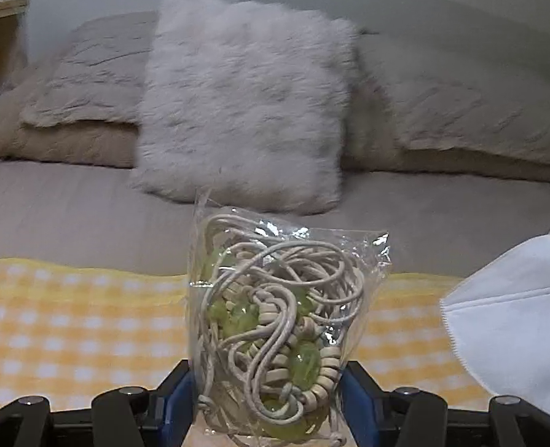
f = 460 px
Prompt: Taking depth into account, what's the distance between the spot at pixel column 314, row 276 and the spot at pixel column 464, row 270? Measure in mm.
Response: 589mm

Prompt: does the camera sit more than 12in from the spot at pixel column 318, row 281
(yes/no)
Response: no

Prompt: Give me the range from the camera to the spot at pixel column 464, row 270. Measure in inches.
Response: 26.5in

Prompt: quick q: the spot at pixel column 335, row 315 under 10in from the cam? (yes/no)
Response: yes

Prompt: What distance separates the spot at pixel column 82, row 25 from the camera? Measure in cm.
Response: 98.9cm

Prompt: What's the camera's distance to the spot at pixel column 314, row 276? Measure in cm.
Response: 15.8cm

